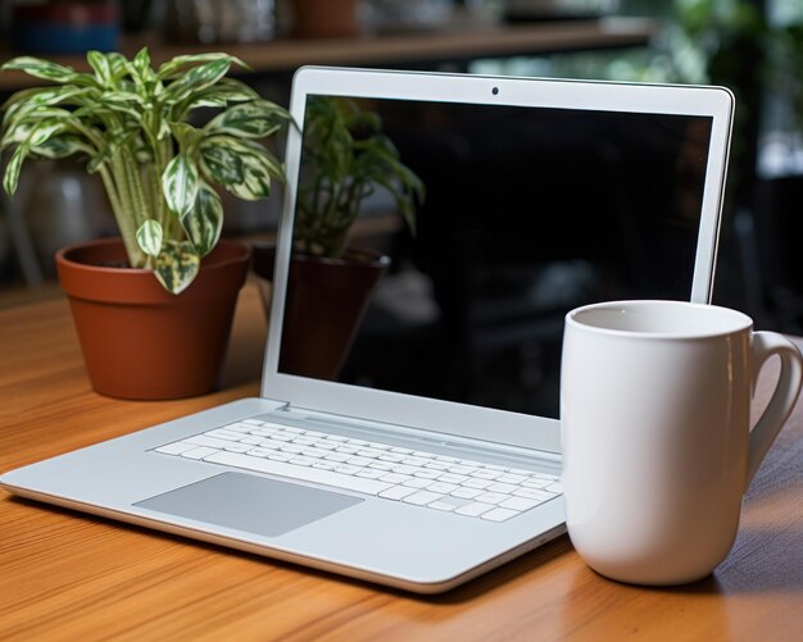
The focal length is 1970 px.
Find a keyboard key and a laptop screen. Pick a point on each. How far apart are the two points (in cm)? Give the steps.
Keyboard key: pixel (300, 473), depth: about 102.2 cm
Laptop screen: pixel (506, 242), depth: about 110.8 cm
Gap across the image: about 16.6 cm
Depth gap = 110.8 - 102.2 = 8.6 cm
Total distance = sqrt(gap across the image^2 + depth gap^2) = sqrt(16.6^2 + 8.6^2) = 18.7 cm
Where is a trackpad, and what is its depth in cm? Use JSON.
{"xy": [250, 504], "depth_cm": 98.4}
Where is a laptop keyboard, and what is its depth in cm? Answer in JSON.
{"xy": [371, 469], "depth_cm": 102.5}
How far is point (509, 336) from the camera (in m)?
1.151
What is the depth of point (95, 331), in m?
1.183
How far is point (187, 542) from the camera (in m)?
0.965
